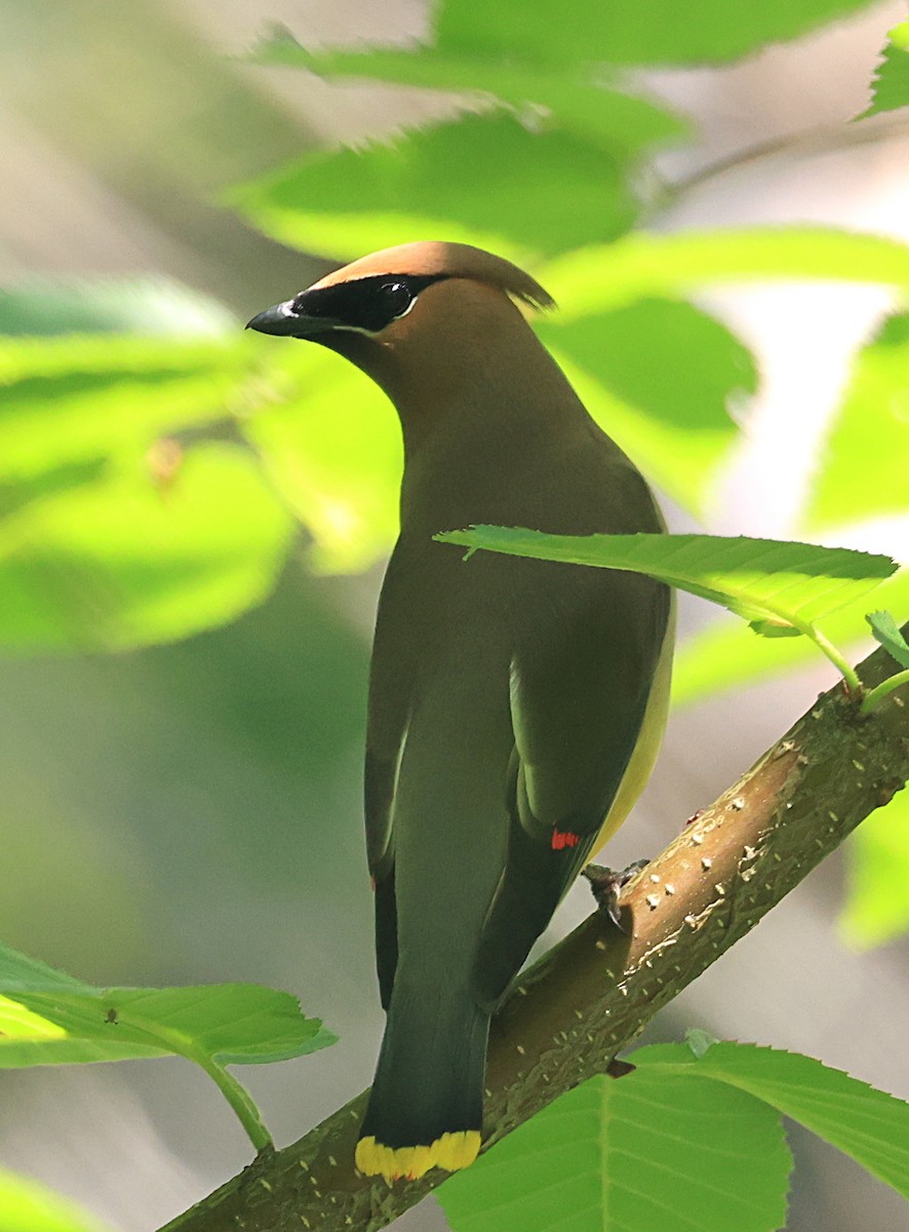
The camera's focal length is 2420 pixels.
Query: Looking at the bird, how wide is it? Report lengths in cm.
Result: 5.3
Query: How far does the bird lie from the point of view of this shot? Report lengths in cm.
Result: 43.0
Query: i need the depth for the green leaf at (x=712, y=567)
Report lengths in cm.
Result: 33.7
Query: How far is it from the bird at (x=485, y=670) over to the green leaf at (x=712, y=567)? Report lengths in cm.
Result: 9.9
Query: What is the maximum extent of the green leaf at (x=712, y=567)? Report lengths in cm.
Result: 6.3
